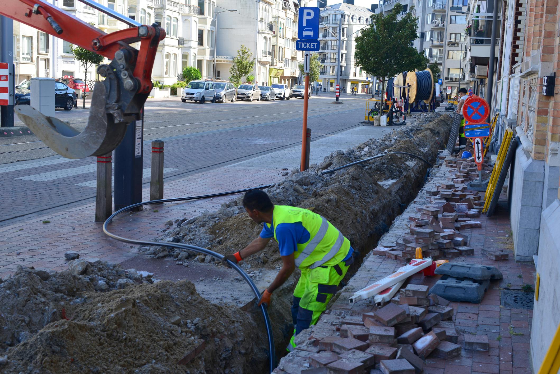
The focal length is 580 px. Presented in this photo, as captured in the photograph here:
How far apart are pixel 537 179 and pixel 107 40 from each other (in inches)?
191

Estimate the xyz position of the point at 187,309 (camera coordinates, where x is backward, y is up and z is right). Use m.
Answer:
(-4.54, -0.95, -0.72)

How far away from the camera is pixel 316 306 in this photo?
485 cm

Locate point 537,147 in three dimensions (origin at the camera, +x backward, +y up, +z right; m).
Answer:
(-6.60, 0.45, 2.93)

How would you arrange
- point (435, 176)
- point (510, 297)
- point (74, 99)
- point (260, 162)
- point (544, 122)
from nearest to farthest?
point (510, 297)
point (544, 122)
point (435, 176)
point (260, 162)
point (74, 99)

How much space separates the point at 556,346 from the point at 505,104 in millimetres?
14878

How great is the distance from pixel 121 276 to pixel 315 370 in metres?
2.19

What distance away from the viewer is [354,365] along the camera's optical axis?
375 cm

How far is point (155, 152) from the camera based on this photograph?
9164 mm

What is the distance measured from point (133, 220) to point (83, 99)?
27.1m

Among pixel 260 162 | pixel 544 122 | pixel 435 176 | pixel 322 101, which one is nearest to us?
pixel 544 122

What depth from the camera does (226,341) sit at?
459 centimetres

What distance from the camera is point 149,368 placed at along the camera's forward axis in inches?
149

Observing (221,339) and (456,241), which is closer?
(221,339)

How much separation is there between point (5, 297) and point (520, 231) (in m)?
5.28

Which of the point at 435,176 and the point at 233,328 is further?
the point at 435,176

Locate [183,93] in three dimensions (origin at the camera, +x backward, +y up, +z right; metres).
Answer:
(-44.12, 7.10, -7.31)

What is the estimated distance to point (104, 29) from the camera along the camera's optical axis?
52.2m

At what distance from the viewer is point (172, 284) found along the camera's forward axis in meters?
4.70

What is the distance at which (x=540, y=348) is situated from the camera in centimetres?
370

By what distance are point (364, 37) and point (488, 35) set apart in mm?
7748

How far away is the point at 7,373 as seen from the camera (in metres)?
3.30

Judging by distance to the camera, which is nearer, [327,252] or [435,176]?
[327,252]
